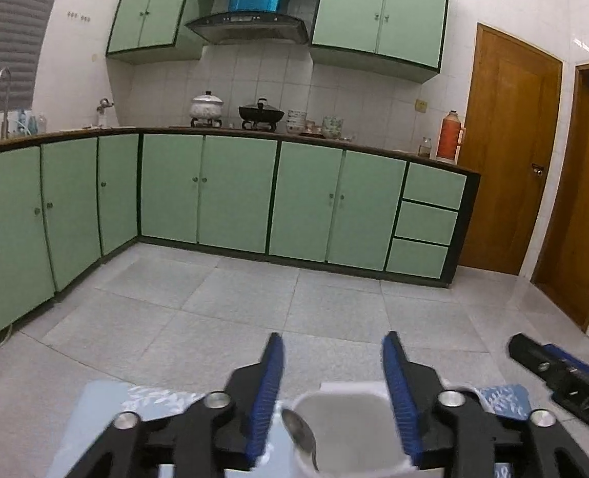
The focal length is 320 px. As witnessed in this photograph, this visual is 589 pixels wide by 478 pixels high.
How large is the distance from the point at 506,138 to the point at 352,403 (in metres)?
2.559

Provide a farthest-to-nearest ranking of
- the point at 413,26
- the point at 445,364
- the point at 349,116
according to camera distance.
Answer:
the point at 349,116
the point at 413,26
the point at 445,364

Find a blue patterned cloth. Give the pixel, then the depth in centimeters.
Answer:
(92, 428), 23.4 centimeters

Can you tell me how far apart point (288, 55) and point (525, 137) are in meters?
1.957

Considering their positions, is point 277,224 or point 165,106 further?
point 165,106

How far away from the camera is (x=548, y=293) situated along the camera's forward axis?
1910mm

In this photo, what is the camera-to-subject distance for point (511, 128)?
193.4 centimetres

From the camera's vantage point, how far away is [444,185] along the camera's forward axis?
1649mm

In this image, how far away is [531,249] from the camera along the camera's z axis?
7.104ft

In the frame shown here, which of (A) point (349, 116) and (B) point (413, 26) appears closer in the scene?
(B) point (413, 26)

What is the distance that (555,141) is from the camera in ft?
6.146

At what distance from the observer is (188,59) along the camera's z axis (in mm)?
2087

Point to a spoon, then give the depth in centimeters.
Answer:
(300, 438), 15.7 centimeters

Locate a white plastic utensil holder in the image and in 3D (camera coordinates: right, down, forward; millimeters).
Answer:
(348, 464), at (33, 156, 175)

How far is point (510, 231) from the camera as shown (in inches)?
86.03

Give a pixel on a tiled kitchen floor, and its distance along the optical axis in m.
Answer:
(230, 299), 1.480 m

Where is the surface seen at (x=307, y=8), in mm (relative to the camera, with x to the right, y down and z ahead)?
(39, -1725, 1885)

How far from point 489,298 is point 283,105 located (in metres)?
1.979

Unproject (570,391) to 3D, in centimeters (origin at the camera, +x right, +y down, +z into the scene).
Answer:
(13.1, 7.2, 9.3)

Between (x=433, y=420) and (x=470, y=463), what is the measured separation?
0.018 meters

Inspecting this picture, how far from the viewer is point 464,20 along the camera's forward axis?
1723 mm
